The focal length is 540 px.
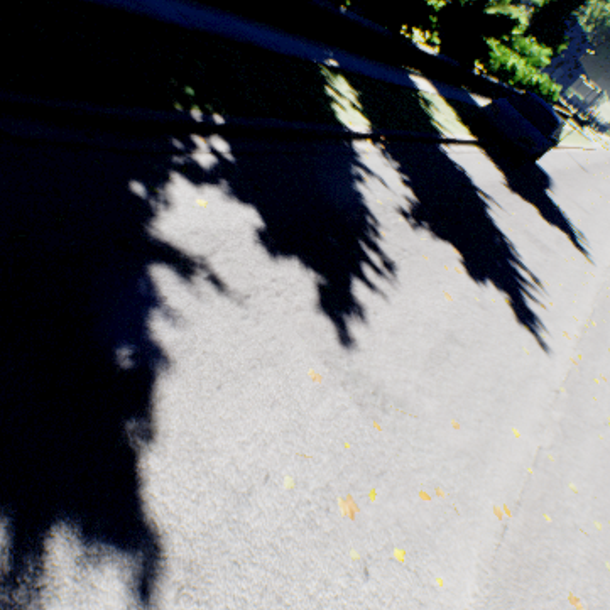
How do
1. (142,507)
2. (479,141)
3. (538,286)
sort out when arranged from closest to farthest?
(142,507) < (538,286) < (479,141)

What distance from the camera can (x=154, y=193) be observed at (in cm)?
425

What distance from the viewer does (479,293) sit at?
7055 millimetres

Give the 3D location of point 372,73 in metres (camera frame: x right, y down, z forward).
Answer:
(1.60, -5.56, 12.43)

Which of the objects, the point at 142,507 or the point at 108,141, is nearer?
the point at 142,507

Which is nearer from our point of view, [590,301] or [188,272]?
[188,272]

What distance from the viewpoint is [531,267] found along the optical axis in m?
9.29

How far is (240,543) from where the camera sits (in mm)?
2806

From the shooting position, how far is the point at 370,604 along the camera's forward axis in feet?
10.1

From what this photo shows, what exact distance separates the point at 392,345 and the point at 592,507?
7.29ft

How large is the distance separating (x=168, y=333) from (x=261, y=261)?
138cm

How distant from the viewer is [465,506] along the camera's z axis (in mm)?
4093

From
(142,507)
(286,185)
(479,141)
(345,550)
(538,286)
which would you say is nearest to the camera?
(142,507)

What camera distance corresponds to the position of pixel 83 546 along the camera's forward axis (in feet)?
7.63

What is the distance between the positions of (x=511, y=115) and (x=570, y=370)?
402 inches

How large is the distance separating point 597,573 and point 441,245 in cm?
405

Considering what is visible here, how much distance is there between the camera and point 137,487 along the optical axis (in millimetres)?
2627

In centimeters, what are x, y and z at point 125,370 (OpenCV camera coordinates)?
(-100, 35, 299)

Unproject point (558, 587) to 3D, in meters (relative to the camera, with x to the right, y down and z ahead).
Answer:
(1.72, 1.90, 4.15)

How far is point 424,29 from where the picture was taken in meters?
14.6

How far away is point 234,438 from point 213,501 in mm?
405

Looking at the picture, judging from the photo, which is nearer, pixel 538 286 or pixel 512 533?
pixel 512 533

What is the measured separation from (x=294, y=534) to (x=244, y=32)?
7.95m
